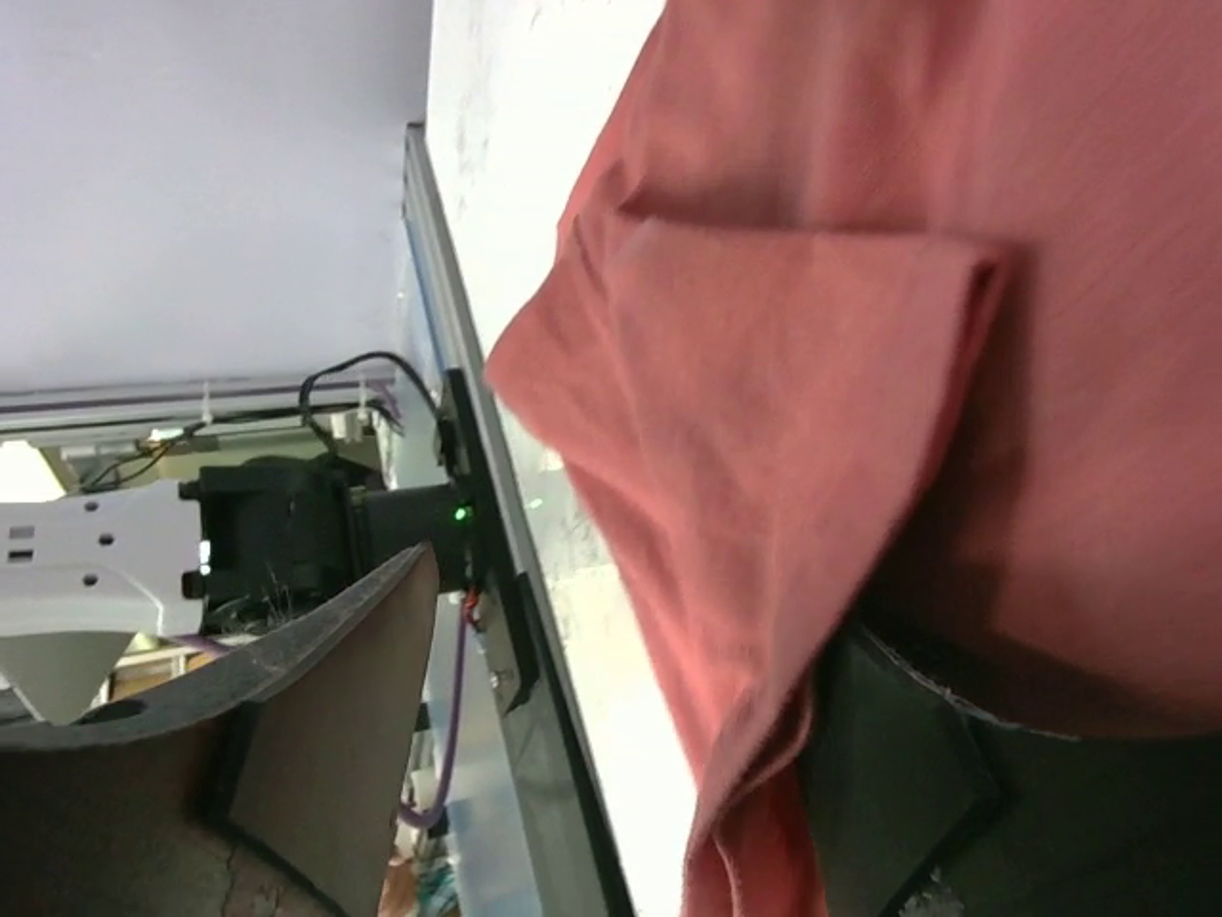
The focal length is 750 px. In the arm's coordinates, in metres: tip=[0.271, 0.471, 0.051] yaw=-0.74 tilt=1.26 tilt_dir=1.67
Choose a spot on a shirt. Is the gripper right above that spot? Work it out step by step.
Shirt: at (766, 383)
Going straight down, the gripper lands at: (685, 552)
Error right in the image ≈ 0.022 m
Error up in the image ≈ 0.037 m
Image right, in the arm's axes = (cos(yaw), sin(yaw)) = (cos(-0.74), sin(-0.74)) = (0.738, -0.674)
Image up, in the arm's axes = (-sin(yaw), cos(yaw)) = (0.674, 0.738)
Move = error right · image right + error up · image up = 0.022 · (0.738, -0.674) + 0.037 · (0.674, 0.738) = (0.041, 0.012) m
Target = tip + move = (0.271, 0.471) + (0.041, 0.012) = (0.312, 0.483) m
Distance to move = √(0.041² + 0.012²) = 0.043 m
Lined up (within 0.02 m)? 0.043 ≥ 0.02, so no
